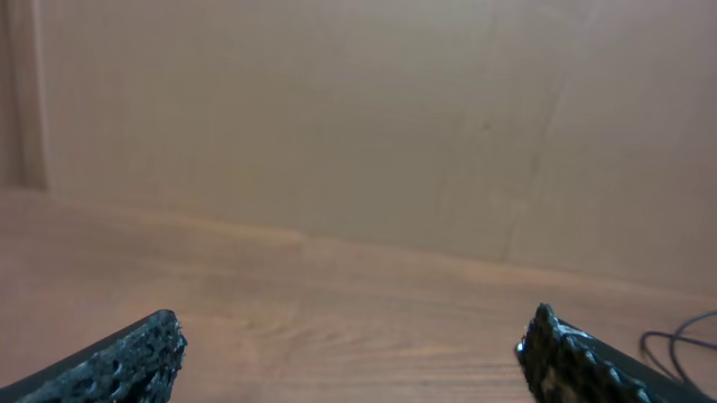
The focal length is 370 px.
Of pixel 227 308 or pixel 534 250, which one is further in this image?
pixel 534 250

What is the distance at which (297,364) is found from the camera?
364 millimetres

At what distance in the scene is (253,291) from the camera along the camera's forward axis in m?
0.47

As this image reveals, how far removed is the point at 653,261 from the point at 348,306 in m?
0.61

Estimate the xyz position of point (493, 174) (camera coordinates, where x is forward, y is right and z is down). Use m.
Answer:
(0.627, 0.231, -0.048)

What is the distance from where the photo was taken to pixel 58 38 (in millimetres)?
558

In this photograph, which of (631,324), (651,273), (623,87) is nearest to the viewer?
(631,324)

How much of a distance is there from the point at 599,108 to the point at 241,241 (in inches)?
24.57

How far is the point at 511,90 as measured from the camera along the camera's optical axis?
22.99 inches

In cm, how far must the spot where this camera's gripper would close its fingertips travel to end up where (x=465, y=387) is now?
33.4

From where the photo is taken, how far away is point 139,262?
486 millimetres

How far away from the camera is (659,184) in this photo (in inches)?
24.94

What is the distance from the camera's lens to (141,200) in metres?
0.64

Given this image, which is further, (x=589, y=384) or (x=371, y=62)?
(x=371, y=62)

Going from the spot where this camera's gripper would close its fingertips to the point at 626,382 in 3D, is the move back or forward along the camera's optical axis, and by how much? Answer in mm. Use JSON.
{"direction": "back", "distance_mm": 32}

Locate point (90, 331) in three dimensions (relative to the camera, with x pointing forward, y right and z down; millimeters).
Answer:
(359, -269, 130)

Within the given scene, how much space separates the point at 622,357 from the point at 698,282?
2.878 ft

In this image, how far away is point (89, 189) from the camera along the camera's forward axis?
0.64 metres

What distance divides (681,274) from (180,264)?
0.88 m

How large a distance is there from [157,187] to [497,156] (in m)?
0.59

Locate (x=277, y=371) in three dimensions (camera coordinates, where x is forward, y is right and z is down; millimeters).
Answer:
(353, -80, 165)

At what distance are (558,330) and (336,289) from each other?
433 millimetres

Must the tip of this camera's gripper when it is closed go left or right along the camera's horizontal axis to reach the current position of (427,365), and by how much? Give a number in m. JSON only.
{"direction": "right", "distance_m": 0.074}

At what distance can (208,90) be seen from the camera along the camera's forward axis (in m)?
0.58

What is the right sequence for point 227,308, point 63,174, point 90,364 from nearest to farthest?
point 90,364 → point 227,308 → point 63,174

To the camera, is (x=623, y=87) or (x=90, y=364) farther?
(x=623, y=87)

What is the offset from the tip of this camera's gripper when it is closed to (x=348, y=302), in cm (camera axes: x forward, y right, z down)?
(38.1, -1.3, 9.8)
